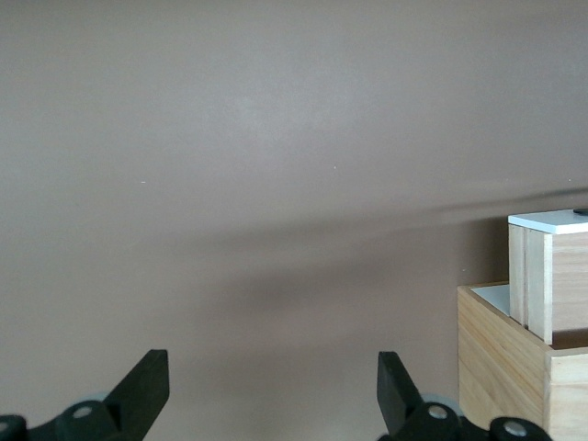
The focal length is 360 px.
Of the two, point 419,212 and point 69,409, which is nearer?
point 69,409

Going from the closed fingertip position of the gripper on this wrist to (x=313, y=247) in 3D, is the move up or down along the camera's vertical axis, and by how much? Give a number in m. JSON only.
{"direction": "up", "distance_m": 0.027}

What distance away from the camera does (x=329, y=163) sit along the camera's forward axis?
0.51 m

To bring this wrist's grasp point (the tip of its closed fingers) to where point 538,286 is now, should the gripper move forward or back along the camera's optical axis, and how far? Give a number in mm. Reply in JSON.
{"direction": "forward", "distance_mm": 223}

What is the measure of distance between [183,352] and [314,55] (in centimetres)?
48.6

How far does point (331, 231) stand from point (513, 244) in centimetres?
23.6

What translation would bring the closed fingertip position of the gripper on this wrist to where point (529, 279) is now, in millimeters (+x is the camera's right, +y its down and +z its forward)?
(277, 1, 240)

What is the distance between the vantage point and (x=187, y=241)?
1.740 ft

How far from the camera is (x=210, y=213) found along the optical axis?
523 millimetres

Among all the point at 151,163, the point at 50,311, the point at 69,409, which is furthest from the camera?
the point at 50,311

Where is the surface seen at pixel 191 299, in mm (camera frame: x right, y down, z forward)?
(-162, 115, 547)

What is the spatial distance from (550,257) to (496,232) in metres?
0.18

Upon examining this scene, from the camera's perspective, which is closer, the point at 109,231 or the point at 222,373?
the point at 109,231

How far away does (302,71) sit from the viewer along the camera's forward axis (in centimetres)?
48.7

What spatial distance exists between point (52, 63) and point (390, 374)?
1.879ft

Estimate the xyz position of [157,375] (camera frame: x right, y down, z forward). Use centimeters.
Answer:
(-5.5, 6.0, 14.0)

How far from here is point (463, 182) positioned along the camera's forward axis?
1.721ft

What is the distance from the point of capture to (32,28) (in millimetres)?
468

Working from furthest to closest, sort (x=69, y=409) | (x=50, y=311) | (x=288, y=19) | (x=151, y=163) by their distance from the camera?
1. (x=50, y=311)
2. (x=151, y=163)
3. (x=288, y=19)
4. (x=69, y=409)

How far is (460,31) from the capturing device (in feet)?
1.58

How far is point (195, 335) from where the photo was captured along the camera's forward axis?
0.56 m

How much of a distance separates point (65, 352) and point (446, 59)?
2.365ft

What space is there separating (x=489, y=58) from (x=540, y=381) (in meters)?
0.41

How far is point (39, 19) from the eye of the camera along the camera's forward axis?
0.47 metres

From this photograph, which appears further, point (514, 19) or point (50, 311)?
point (50, 311)

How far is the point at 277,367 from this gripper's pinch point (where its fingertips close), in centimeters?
44.1

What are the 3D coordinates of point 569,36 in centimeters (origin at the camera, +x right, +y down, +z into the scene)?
(37.6, -26.0, 48.9)
